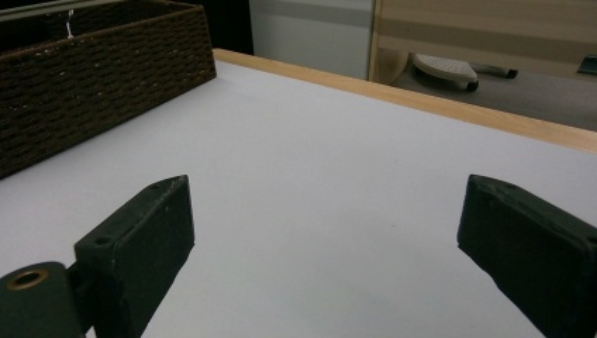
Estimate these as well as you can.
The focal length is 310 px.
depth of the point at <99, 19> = 23.5 in
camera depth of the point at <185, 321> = 8.7 in
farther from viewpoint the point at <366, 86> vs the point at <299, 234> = the point at <366, 86>
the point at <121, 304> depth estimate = 2.4 in
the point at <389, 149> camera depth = 14.6 in
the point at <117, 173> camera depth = 14.1 in
